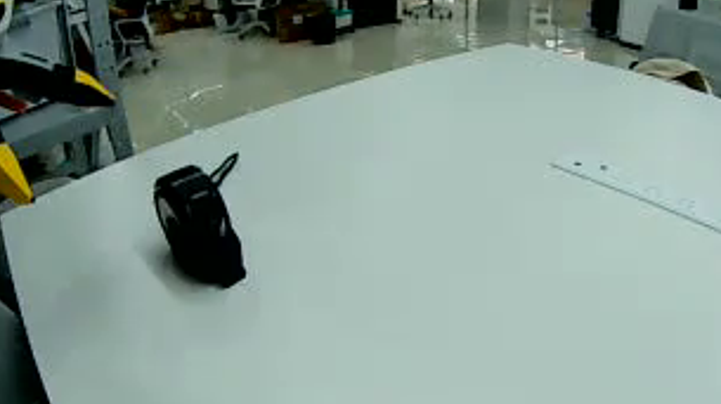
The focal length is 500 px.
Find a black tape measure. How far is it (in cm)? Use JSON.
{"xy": [187, 197], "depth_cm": 38.4}
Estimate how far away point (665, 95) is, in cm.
87.8
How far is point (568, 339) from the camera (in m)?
0.346
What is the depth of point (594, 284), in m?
0.397
